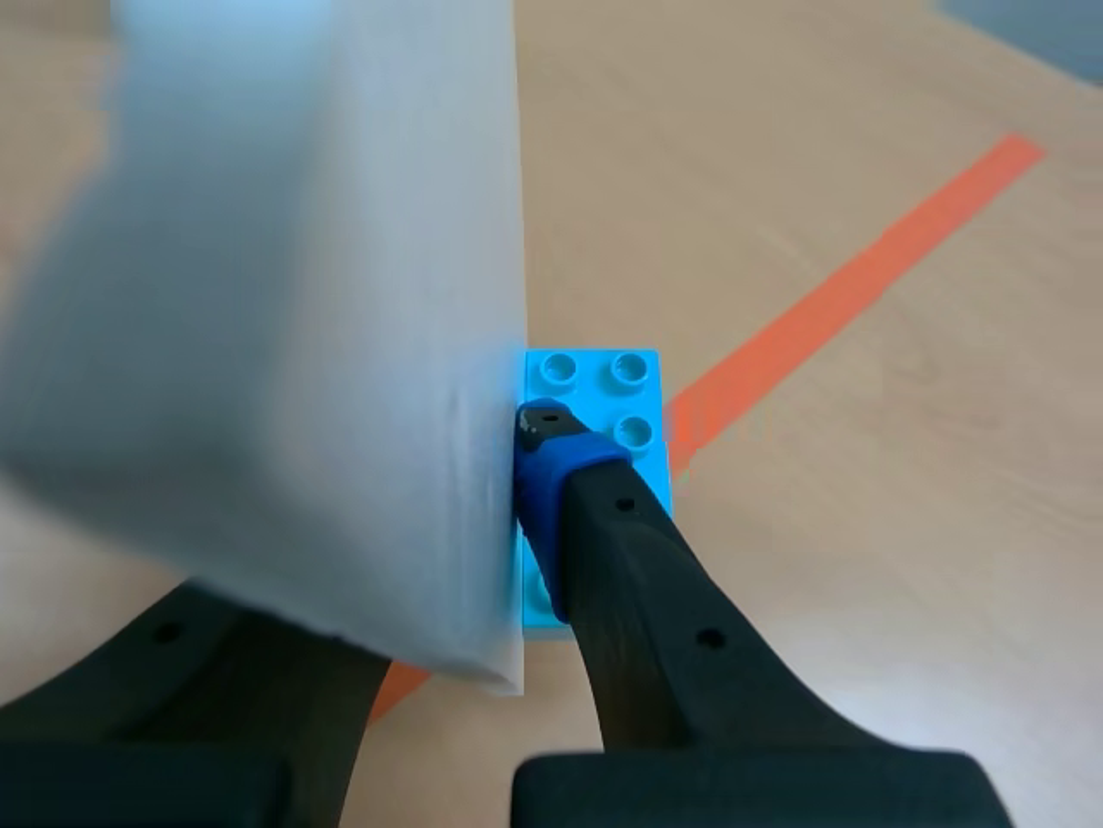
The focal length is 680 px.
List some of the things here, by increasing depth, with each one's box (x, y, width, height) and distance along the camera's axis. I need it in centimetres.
1. blue toy brick: [517, 350, 155, 290]; 15.9 cm
2. orange tape strip: [369, 135, 675, 588]; 23.8 cm

